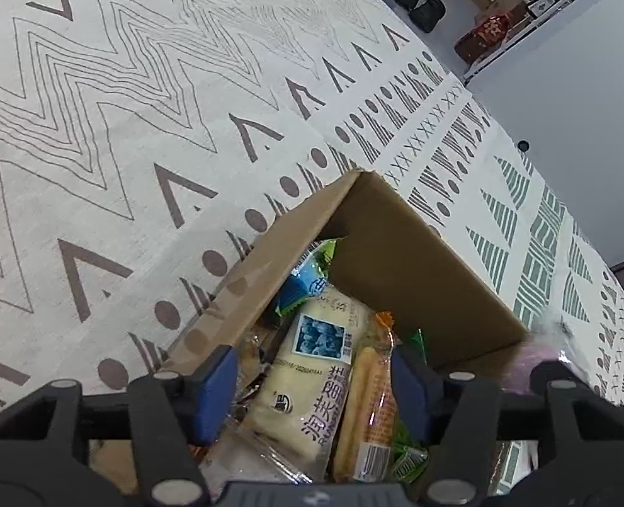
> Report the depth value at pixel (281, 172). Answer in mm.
The depth is 340 mm.
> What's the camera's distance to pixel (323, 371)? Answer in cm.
23.3 cm, roughly.
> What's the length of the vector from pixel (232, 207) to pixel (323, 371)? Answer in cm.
12.7 cm
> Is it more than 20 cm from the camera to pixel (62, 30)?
yes
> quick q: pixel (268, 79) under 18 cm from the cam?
no
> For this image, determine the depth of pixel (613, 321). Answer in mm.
Looks like 592 mm.
